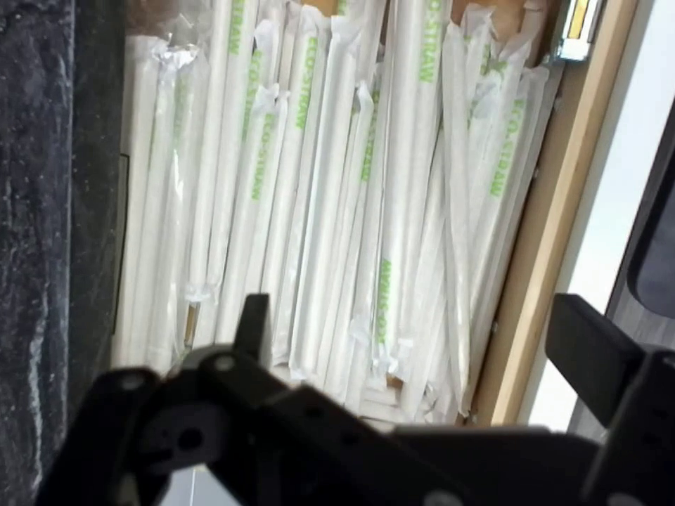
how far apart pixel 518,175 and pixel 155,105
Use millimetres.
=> Roughly 223 millimetres in a straight line.
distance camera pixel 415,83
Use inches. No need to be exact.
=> Close to 12 inches.
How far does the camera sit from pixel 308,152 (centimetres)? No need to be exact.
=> Approximately 33 centimetres.
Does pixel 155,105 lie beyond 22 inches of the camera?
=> No.
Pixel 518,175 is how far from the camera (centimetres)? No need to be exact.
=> I'd say 31 centimetres.
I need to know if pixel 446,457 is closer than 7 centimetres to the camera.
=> No.
